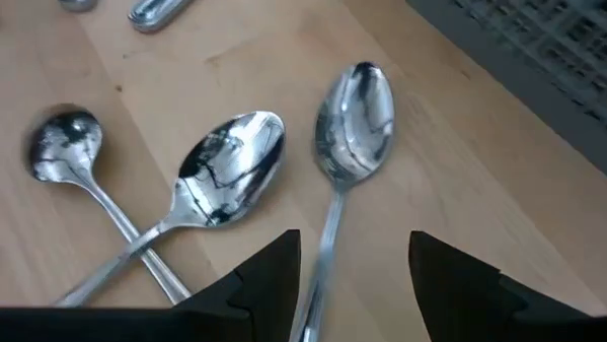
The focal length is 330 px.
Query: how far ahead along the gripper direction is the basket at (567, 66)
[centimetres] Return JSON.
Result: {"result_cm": 7.6}
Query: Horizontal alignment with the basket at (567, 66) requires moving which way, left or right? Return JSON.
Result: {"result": "right"}
